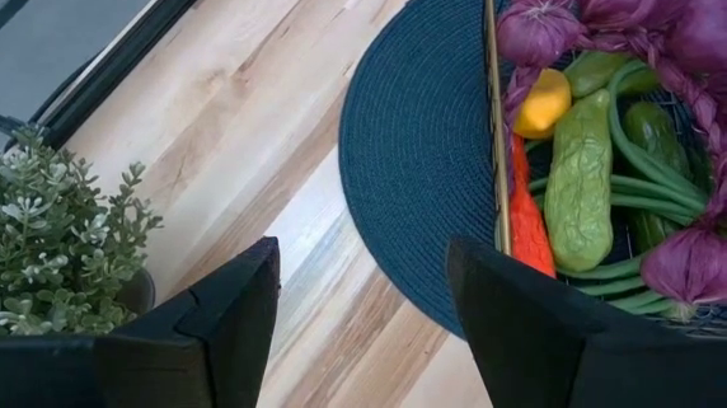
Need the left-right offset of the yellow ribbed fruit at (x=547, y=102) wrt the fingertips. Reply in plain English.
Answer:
I'd say 160 mm to the right.
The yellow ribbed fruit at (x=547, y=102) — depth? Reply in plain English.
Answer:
Roughly 314 mm from the viewpoint.
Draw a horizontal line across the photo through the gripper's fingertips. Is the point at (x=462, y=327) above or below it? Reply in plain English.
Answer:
In the photo, the point at (x=462, y=327) is below the gripper's fingertips.
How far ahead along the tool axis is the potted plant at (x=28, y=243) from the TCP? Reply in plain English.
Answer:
Roughly 88 mm ahead of the tips.
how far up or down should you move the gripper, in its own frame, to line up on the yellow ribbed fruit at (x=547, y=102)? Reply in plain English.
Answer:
7 mm up relative to the gripper axis.
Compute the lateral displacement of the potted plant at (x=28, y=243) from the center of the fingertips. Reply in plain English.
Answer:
161 mm to the left, approximately.
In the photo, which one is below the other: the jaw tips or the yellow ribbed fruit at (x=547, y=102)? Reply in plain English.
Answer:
In the photo, the jaw tips are below the yellow ribbed fruit at (x=547, y=102).
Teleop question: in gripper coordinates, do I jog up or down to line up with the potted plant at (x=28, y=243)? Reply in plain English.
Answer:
Go down.
